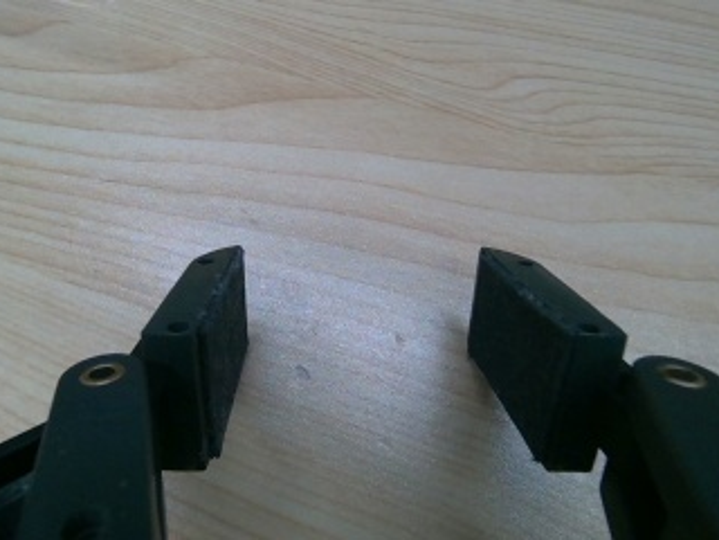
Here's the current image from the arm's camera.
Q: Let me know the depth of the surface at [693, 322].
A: Estimated at 11.7 centimeters.
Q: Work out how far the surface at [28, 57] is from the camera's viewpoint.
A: It's about 14.4 centimeters away.
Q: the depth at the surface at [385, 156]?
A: 13.4 centimeters or so.
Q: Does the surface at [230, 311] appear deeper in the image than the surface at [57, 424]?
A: Yes.
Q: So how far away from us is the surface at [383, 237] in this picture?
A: Estimated at 12.2 centimeters.
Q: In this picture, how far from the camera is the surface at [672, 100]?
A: 15.5 centimeters or so.
